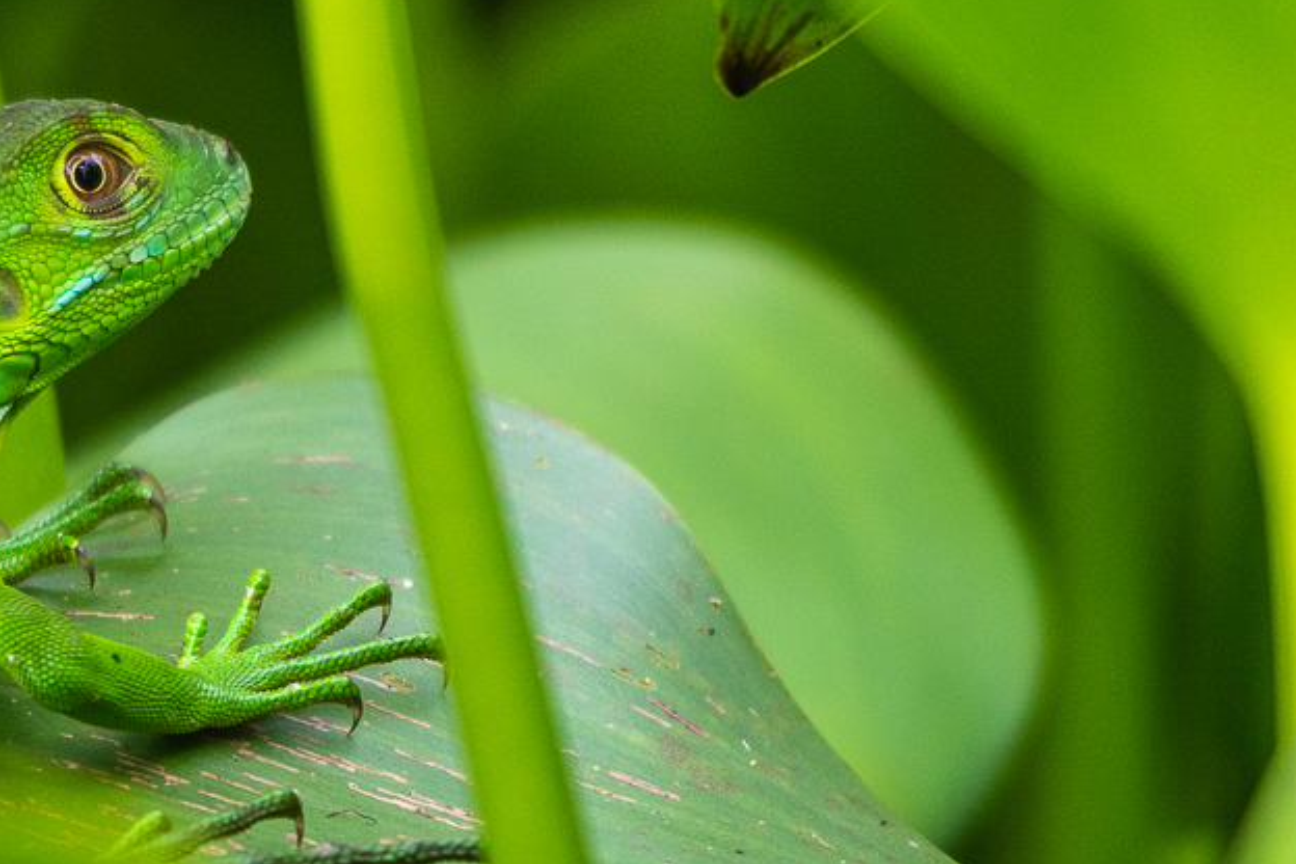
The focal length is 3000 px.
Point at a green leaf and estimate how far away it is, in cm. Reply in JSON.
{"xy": [775, 476], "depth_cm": 23.4}
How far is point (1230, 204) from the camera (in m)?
0.134
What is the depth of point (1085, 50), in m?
0.131
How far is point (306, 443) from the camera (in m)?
0.179
